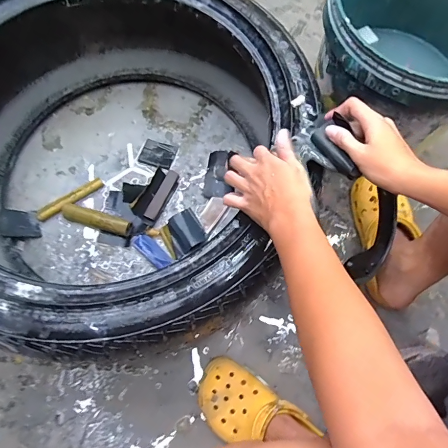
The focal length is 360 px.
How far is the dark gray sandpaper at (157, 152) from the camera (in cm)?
78.0
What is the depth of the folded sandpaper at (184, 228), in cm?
70.4
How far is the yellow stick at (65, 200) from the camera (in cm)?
74.0
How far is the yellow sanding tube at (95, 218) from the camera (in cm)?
72.0
